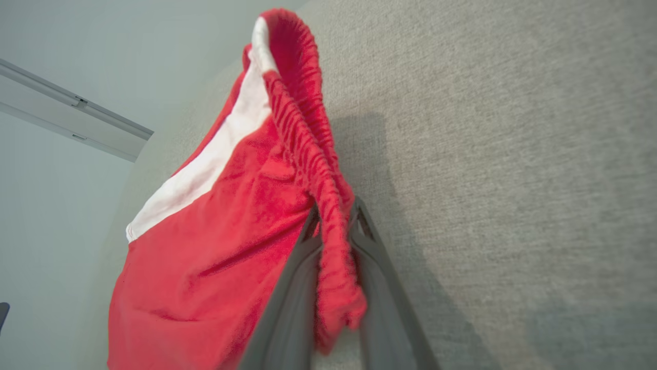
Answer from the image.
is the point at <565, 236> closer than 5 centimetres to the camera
no
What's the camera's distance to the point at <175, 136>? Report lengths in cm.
36.9
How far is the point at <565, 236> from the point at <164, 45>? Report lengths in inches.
33.0
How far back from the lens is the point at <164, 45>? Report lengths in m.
0.638
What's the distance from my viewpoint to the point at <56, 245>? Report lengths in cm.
64.7
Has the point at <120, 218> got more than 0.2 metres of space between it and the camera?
yes
